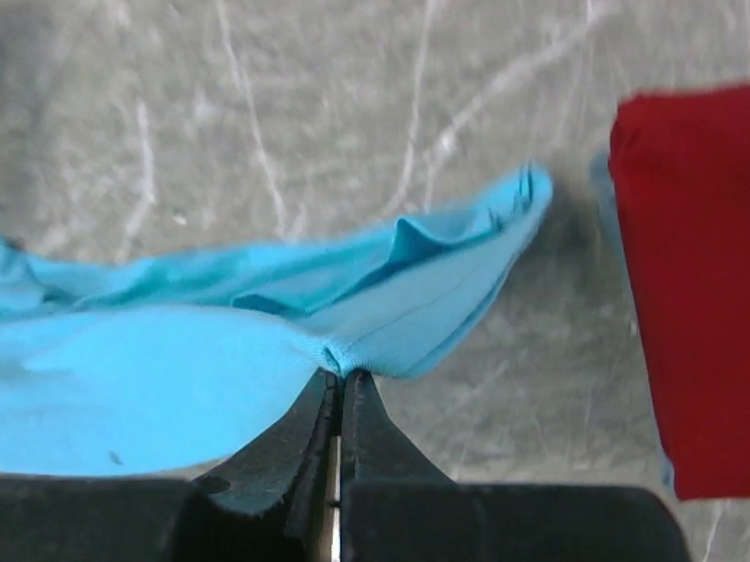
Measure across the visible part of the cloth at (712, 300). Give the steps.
Physical size ≈ 20.1 cm
Opposite edges: (712, 92), (712, 495)
Size in the image = 495 - 92 = 403 px
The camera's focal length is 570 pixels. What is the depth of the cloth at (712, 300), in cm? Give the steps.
Distance from the camera = focal length × physical size / size in the image = 570 × 20.1 / 403 = 28.4 cm
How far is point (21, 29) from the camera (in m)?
0.581
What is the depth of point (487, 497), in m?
0.033
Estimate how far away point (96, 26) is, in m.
0.549
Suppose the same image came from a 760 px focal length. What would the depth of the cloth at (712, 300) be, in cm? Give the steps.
Distance from the camera = focal length × physical size / size in the image = 760 × 20.1 / 403 = 37.9 cm
